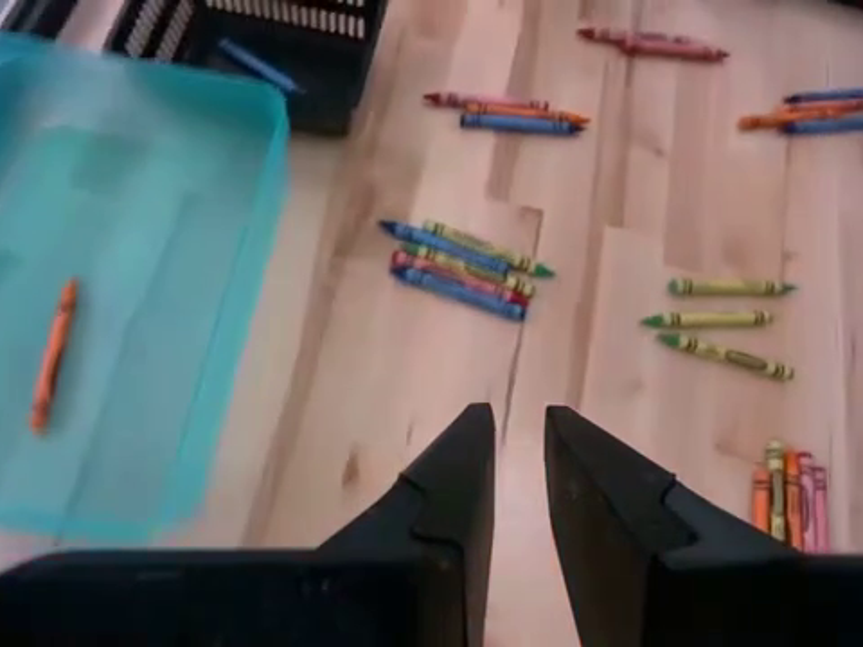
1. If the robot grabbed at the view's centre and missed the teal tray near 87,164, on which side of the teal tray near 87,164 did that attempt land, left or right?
right
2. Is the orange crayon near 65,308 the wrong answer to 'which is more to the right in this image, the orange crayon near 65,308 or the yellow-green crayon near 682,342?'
yes
